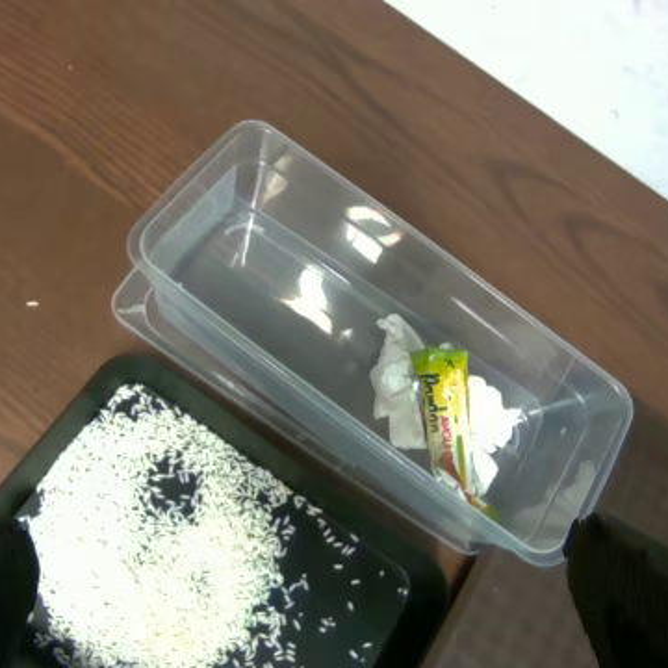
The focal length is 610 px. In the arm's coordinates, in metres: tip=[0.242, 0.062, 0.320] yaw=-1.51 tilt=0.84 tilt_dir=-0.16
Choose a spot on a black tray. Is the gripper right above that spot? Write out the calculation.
Black tray: at (411, 613)
Going straight down, the gripper lands at: (177, 558)
Gap right in the picture ≈ 0.160 m
Gap up in the picture ≈ -0.035 m
Picture right, in the arm's axes = (cos(yaw), sin(yaw)) = (cos(-1.51), sin(-1.51)) = (0.061, -0.998)
Picture up, in the arm's axes = (-sin(yaw), cos(yaw)) = (0.998, 0.061)
Move = gap right × picture right + gap up × picture up = 0.160 × (0.061, -0.998) + (-0.035) × (0.998, 0.061) = (-0.025, -0.162) m
Target = tip + move = (0.242, 0.062) + (-0.025, -0.162) = (0.217, -0.100) m
Length of the move = √((-0.025)² + (-0.162)²) = 0.164 m
Lined up (within 0.02 m)? 0.164 ≥ 0.02, so no
